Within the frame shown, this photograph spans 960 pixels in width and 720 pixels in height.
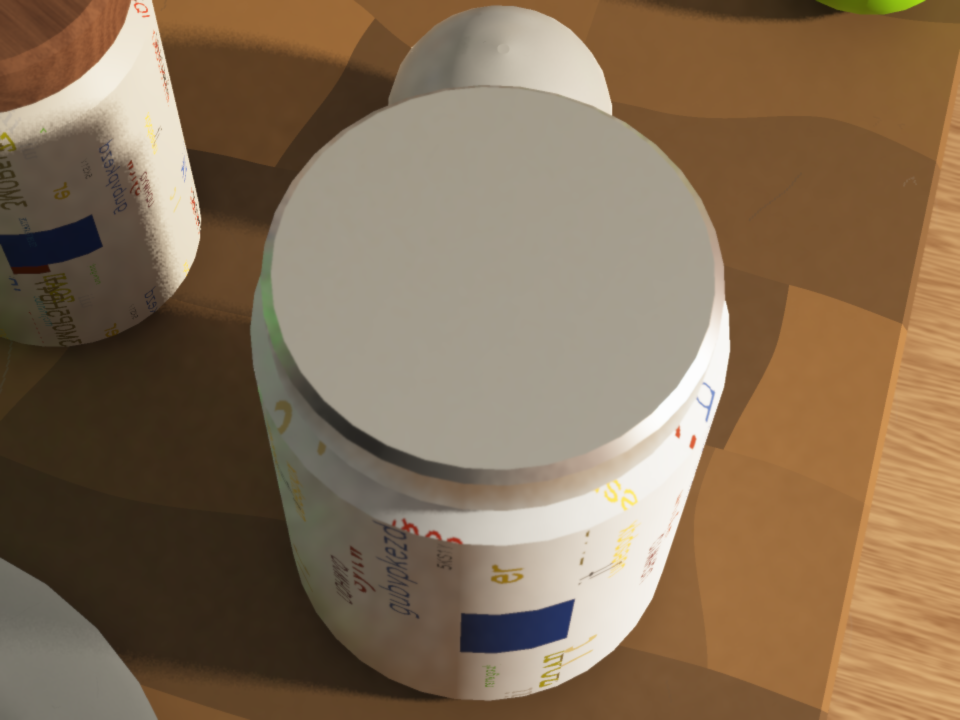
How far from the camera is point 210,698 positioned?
0.38 meters

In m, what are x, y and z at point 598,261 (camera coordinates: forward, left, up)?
(0.297, -0.021, 0.017)

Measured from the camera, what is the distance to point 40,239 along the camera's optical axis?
373 mm

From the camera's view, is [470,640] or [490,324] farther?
[470,640]

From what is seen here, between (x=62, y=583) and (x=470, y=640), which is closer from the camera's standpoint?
(x=470, y=640)

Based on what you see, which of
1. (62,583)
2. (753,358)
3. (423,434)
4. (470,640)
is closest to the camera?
(423,434)

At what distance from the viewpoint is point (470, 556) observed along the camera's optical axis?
11.74 inches

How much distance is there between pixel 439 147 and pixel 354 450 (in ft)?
0.20

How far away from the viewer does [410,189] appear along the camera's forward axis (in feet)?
0.99

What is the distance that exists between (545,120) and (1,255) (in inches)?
5.47

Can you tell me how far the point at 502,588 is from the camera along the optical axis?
0.31 metres

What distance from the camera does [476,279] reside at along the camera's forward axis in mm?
295

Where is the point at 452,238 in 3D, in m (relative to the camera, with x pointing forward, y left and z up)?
(0.299, 0.005, 0.022)

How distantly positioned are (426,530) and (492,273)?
0.153 ft

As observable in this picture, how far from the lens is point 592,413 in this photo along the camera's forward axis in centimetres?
28.3

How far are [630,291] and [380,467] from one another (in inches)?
2.12

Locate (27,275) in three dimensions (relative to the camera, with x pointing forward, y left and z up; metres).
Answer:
(0.386, 0.104, 0.019)

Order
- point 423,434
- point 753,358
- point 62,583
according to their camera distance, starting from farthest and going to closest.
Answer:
point 753,358 → point 62,583 → point 423,434

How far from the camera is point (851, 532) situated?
0.40 meters

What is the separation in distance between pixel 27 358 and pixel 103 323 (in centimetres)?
2.5

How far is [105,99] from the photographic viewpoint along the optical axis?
0.35 metres

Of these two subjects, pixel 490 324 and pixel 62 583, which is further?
pixel 62 583

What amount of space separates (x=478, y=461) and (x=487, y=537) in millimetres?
20
